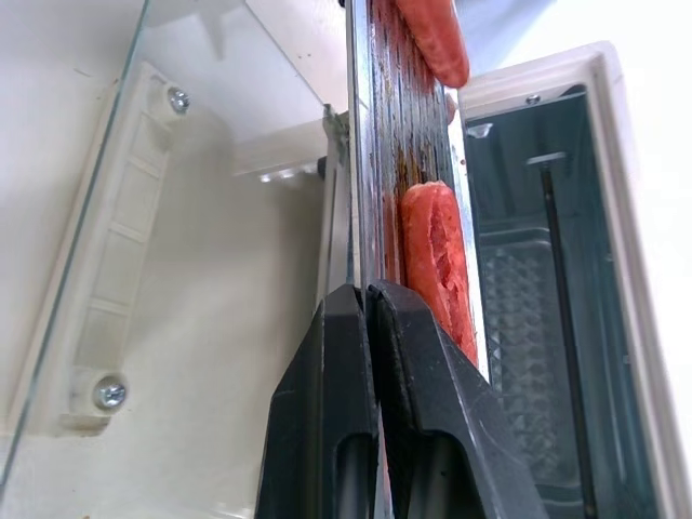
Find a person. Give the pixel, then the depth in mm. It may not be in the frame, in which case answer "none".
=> none
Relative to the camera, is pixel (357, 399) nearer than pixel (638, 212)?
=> yep
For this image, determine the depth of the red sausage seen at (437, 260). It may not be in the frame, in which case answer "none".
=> about 117mm
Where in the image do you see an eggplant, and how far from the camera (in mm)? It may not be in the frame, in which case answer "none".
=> none
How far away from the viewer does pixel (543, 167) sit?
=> about 284mm
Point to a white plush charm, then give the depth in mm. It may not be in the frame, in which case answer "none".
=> none
